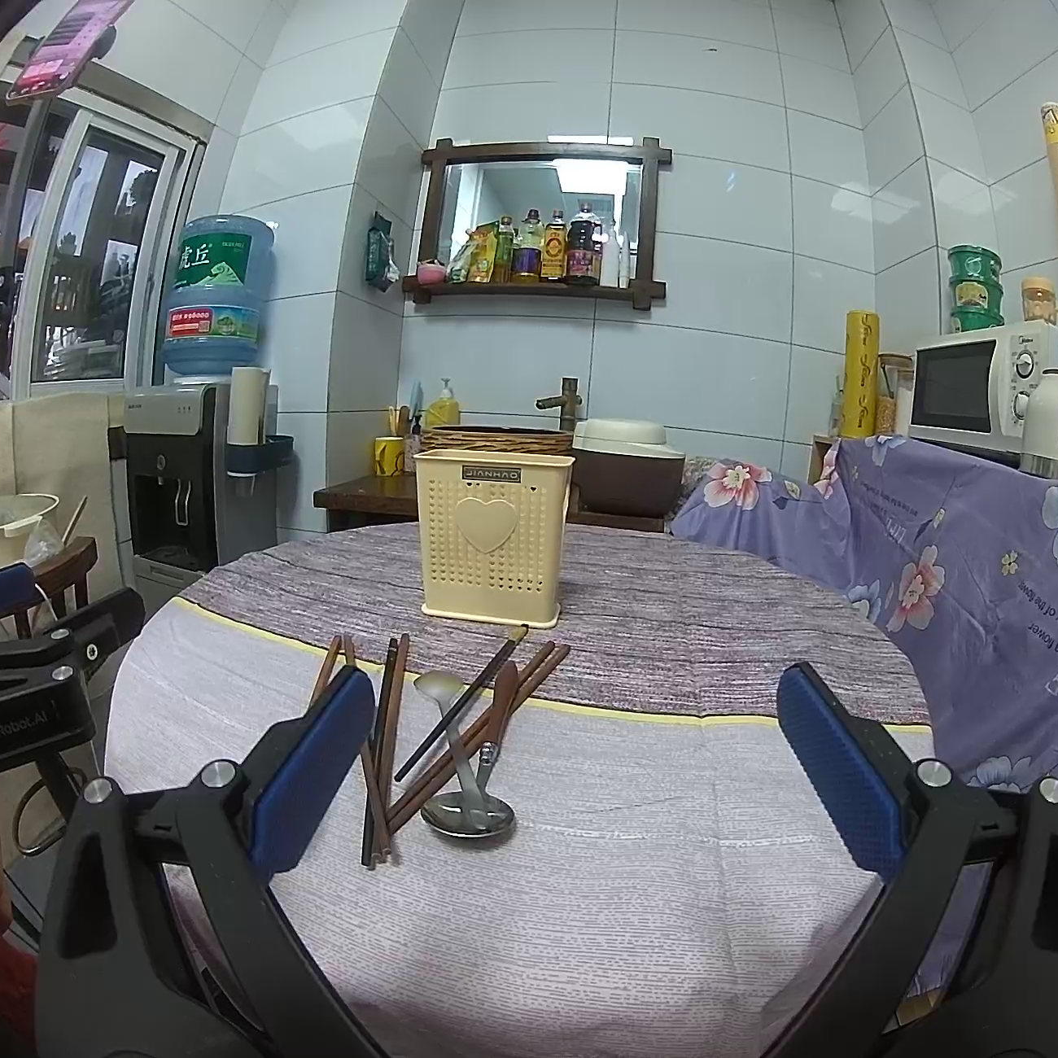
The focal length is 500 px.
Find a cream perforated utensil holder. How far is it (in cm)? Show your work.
Position in the image: (493, 536)
Edge pixels: (483, 620), (495, 452)
Apparent size = √((495 − 483)² + (620 − 452)²) = 168 px
True size ≈ 15.8 cm
Depth = focal length × true size / apparent size = 500 × 15.8 / 168 = 47.0 cm
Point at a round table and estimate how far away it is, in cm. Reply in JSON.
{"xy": [654, 878], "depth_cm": 18.7}
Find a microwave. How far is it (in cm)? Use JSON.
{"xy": [980, 391], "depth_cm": 70.7}
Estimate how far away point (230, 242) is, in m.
0.785
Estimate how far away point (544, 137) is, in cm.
122.7
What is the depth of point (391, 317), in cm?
132.1
